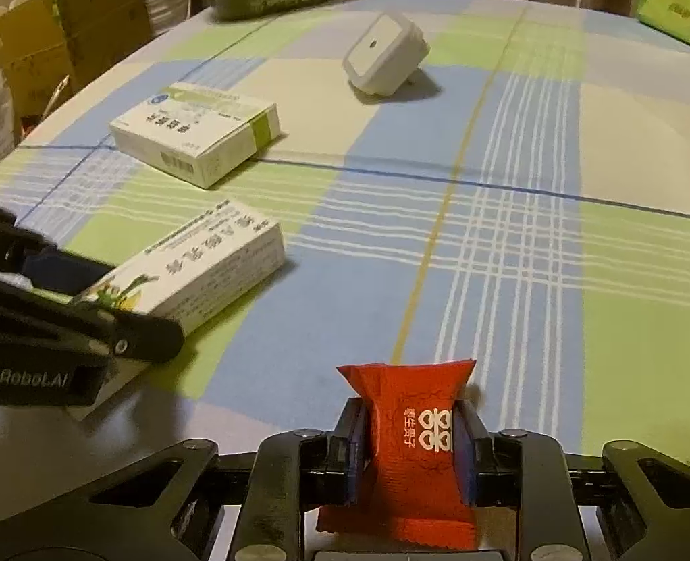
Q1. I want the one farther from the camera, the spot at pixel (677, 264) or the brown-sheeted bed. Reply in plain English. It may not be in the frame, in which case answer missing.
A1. missing

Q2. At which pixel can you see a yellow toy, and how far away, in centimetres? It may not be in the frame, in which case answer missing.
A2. missing

Q3. For this image, determine the depth of the white square plug-in night light. [centimetres] Reply in plain English. It may not be in the frame, in which case answer missing.
A3. Roughly 33.8 cm from the viewpoint.

